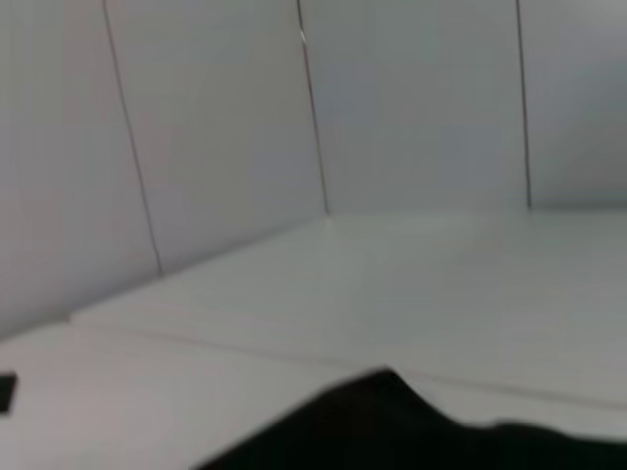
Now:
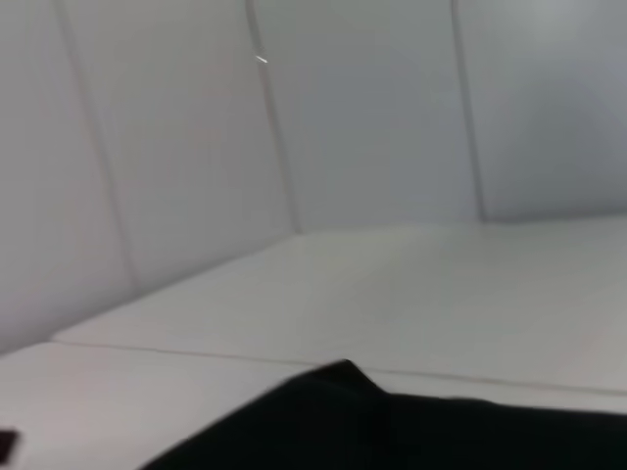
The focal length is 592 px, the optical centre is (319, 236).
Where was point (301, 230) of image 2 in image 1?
[330, 213]
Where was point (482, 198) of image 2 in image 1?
[528, 185]
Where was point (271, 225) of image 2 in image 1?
[299, 207]
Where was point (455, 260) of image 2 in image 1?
[498, 253]
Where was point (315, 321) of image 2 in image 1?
[347, 316]
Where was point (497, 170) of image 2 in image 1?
[546, 156]
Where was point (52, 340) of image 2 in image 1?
[68, 322]
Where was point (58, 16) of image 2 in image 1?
out of view
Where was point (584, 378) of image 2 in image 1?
out of view
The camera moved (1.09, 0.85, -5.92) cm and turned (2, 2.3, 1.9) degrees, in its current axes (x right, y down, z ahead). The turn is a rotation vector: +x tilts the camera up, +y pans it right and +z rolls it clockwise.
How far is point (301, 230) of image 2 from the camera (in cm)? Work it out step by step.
Same point in image 1: (330, 213)
Lens distortion: small
Corrected for the turn = (330, 213) rotated by (-2, -2.3, -1.9) degrees = (306, 234)
Parallax in x = 306 - 301 = 5 px, too small to triangulate
Estimated depth ~ 125.6 cm
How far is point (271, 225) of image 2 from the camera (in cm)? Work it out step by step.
Same point in image 1: (299, 207)
Lens distortion: small
Corrected for the turn = (299, 207) rotated by (-2, -2.3, -1.9) degrees = (275, 229)
Parallax in x = 275 - 271 = 4 px, too small to triangulate
Estimated depth ~ 118.8 cm
